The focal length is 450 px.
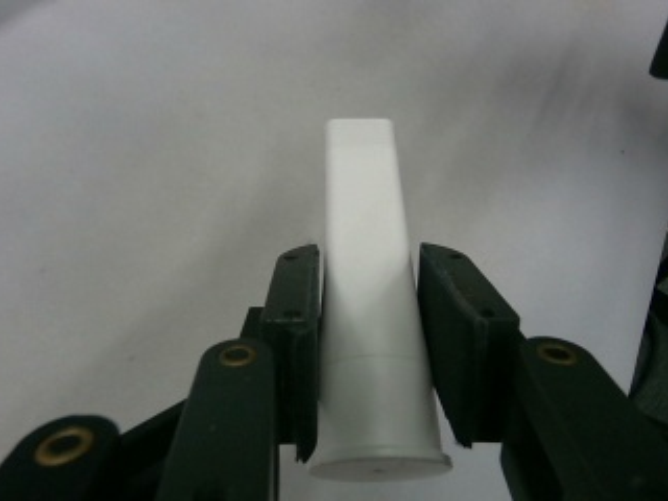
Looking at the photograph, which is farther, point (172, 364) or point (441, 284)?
point (172, 364)

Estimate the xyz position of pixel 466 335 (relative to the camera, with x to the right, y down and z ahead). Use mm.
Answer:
(20, 13, 69)

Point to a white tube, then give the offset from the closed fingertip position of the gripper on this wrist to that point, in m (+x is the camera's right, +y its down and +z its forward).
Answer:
(370,303), offset (-0.003, 0.002, -0.035)

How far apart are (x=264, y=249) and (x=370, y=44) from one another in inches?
4.64

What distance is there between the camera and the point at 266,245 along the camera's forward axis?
15.3 cm

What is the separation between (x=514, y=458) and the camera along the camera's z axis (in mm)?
64

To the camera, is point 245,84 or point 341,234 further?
point 245,84

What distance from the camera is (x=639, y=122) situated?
0.23m

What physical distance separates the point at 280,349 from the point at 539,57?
234mm

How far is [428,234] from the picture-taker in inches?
6.72

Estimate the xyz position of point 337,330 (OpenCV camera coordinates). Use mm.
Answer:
(0, 14, 78)

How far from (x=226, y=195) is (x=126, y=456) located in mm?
109

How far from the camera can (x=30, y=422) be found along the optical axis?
4.56 inches

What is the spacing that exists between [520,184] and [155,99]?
0.15 meters

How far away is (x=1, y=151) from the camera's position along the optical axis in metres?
0.15

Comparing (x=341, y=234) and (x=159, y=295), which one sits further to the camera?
(x=159, y=295)

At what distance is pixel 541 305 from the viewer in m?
0.17

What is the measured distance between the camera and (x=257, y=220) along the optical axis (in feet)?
0.51
